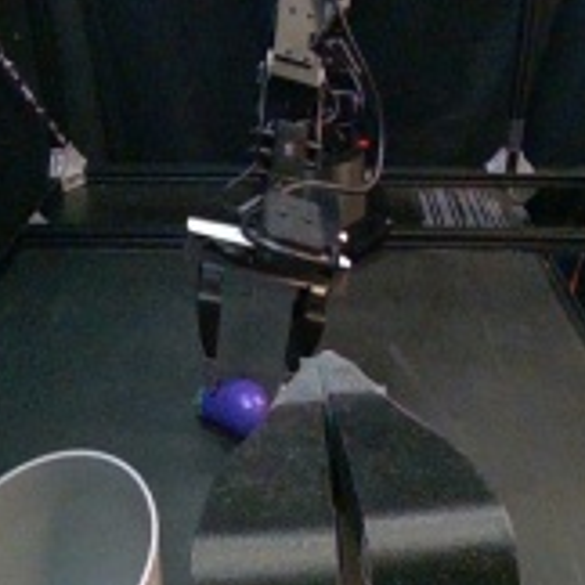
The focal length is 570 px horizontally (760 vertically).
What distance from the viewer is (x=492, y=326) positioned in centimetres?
69.4

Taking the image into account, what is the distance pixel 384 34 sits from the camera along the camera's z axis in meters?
0.963

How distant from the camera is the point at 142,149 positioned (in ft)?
3.522

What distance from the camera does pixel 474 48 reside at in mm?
974

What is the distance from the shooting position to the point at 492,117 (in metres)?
1.014

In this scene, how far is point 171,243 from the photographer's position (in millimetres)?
857

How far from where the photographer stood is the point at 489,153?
3.404 feet

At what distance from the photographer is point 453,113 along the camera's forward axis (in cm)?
101.4

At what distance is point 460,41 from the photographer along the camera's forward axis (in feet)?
3.172
